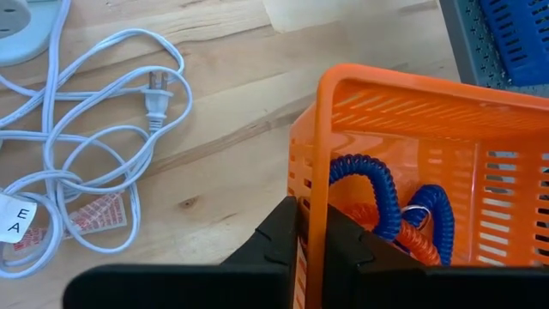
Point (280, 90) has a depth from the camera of 30.9 cm.
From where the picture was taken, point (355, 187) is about 14.8 cm away.
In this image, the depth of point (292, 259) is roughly 6.2 cm.
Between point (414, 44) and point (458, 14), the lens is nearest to point (458, 14).
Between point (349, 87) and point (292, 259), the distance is 5.3 cm.
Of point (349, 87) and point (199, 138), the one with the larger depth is point (199, 138).
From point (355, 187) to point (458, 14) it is 18.6 cm.
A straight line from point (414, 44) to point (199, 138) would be 33.1 cm long.
